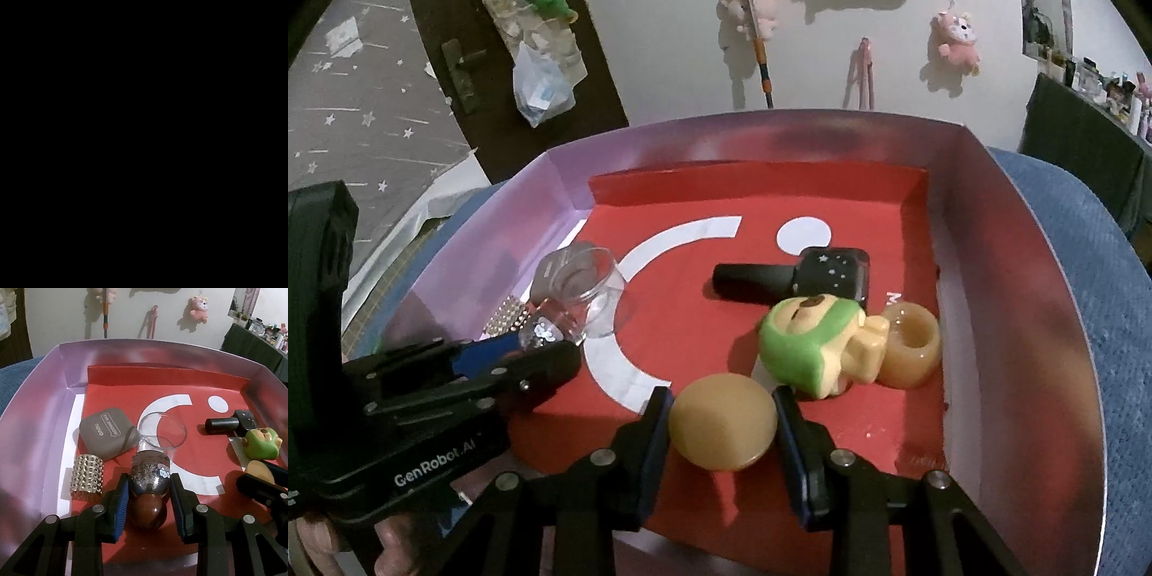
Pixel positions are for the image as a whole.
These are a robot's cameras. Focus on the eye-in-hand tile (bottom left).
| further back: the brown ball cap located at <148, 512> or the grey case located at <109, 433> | The grey case |
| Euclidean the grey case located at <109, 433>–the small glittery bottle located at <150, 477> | 56 mm |
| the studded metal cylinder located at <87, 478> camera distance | 103 mm |
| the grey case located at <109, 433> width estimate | 47 mm |
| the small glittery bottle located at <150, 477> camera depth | 104 mm |
